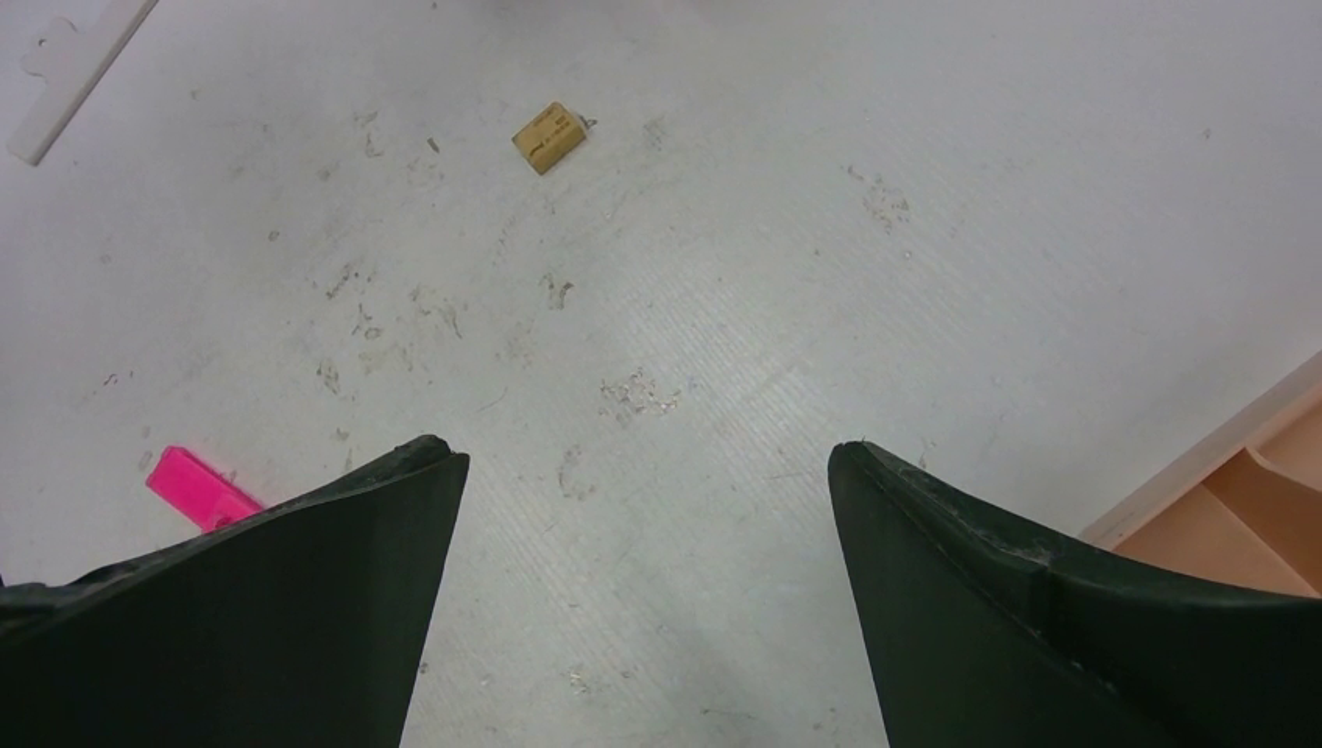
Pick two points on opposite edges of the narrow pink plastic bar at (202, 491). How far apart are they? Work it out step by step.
Actual size ≈ 2.7 cm
Opposite edges: (185, 515), (216, 474)
Apparent size = sqrt((216 - 185)^2 + (515 - 474)^2) = 51 px
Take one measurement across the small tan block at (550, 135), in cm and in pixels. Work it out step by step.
Actual size ≈ 3.3 cm
Opposite edges: (526, 157), (574, 115)
Apparent size = sqrt((574 - 526)^2 + (157 - 115)^2) = 64 px
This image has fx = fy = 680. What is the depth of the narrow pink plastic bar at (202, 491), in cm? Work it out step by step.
Depth = focal length * actual size / apparent size = 680 * 2.7 / 51 = 36.0 cm
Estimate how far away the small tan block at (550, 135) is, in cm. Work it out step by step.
Depth = focal length * actual size / apparent size = 680 * 3.3 / 64 = 35.1 cm
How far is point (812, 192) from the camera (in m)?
0.320
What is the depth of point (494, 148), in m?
0.371
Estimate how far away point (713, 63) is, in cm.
35.1
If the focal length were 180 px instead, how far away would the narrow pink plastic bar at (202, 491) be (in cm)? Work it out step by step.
Depth = focal length * actual size / apparent size = 180 * 2.7 / 51 = 9.5 cm
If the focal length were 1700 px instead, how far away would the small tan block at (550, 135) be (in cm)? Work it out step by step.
Depth = focal length * actual size / apparent size = 1700 * 3.3 / 64 = 87.7 cm
